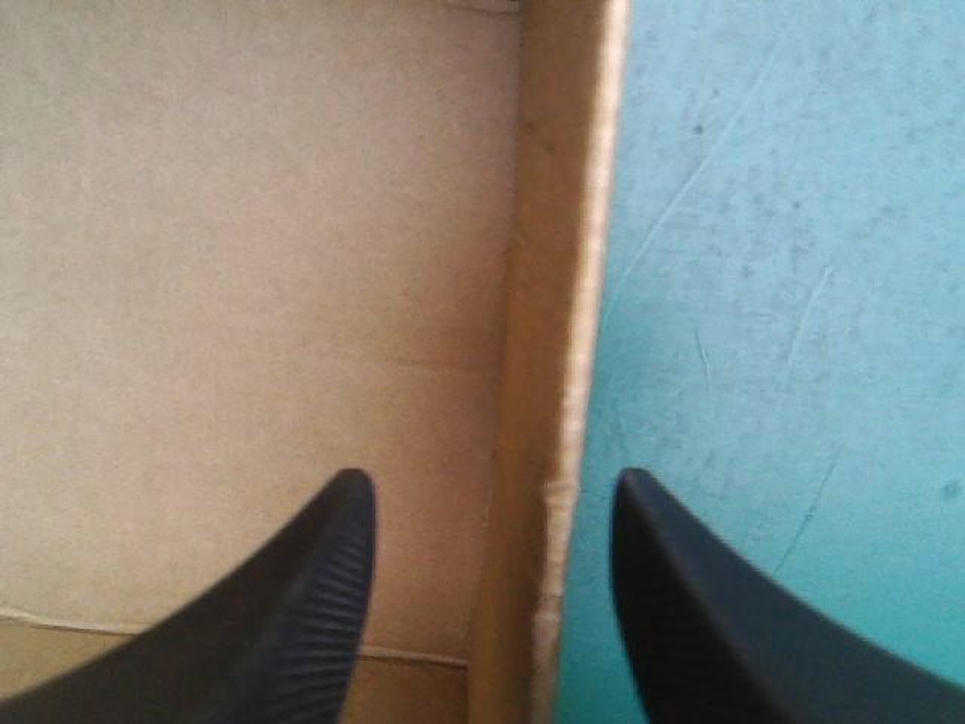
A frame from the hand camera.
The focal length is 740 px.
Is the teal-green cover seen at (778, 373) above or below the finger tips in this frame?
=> above
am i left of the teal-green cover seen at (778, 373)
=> yep
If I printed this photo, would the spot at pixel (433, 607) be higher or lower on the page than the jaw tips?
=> lower
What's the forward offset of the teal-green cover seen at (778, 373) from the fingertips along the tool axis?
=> 76 mm
